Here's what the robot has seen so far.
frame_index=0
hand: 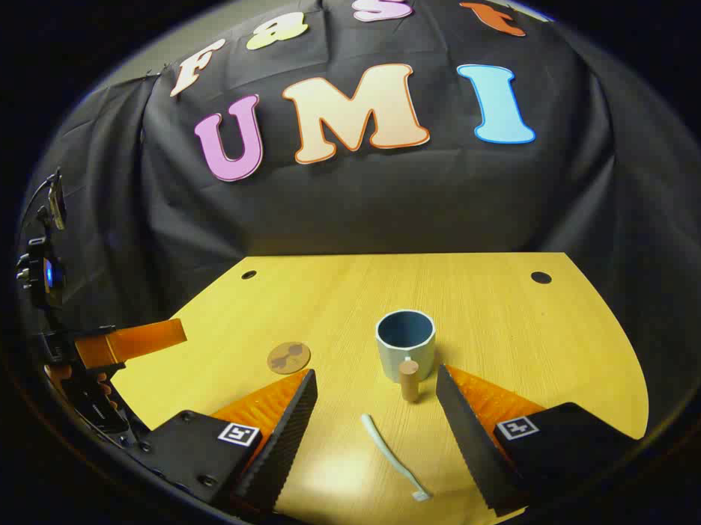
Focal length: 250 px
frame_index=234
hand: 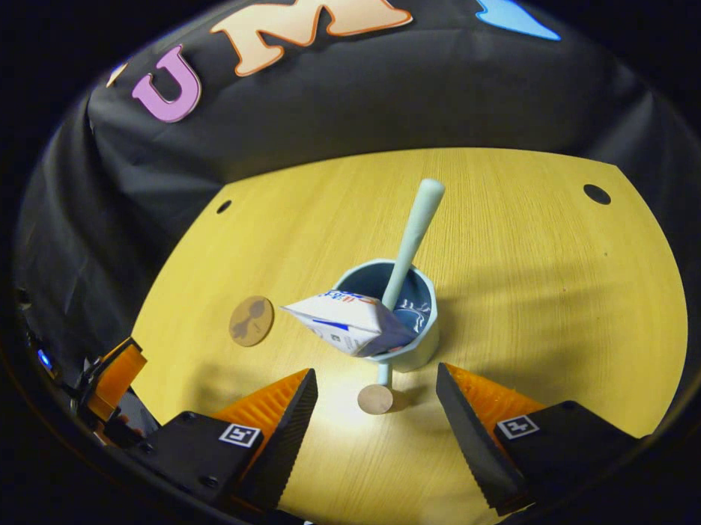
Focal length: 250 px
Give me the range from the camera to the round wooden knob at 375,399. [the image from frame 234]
approximately 12.0 centimetres
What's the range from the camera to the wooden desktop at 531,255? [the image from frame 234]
approximately 21.6 centimetres
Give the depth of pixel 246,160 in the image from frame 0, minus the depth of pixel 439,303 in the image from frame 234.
48.3 centimetres
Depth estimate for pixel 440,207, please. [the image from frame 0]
approximately 62.8 centimetres
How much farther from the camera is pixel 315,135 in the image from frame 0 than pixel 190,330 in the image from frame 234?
29.2 centimetres
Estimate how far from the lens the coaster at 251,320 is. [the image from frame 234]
approximately 30.8 centimetres
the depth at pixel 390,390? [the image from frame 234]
approximately 12.3 centimetres
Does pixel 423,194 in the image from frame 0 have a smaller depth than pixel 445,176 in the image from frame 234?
no
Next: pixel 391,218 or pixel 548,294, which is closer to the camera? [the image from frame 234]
pixel 548,294
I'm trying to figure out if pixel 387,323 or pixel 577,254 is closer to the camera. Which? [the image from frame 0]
pixel 387,323
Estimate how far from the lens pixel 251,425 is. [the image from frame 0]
approximately 7.3 centimetres
